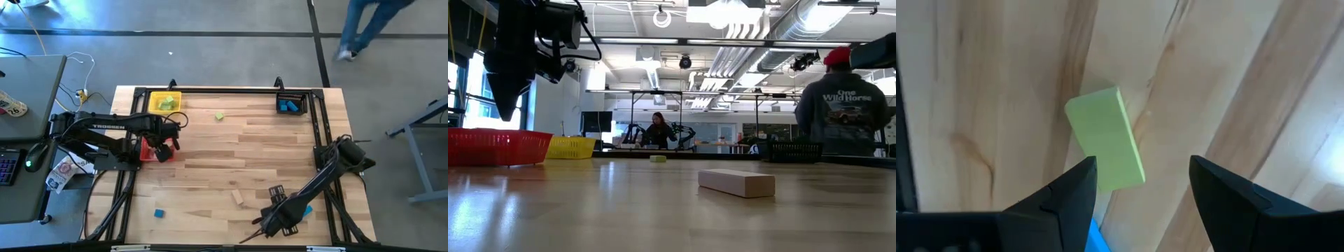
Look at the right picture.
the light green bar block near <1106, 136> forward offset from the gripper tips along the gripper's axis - 0.7 inches
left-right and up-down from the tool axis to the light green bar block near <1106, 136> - 0.8 inches left, then 0.3 inches up
